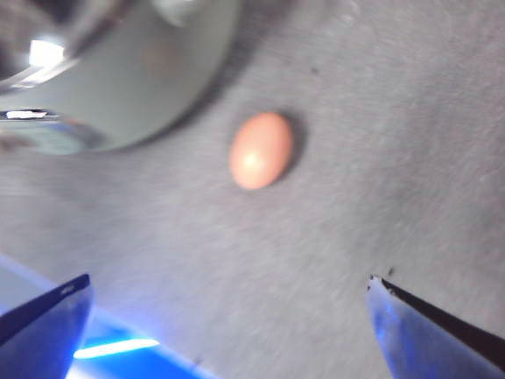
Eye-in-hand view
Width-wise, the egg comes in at two inches.
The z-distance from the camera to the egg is eleven inches.
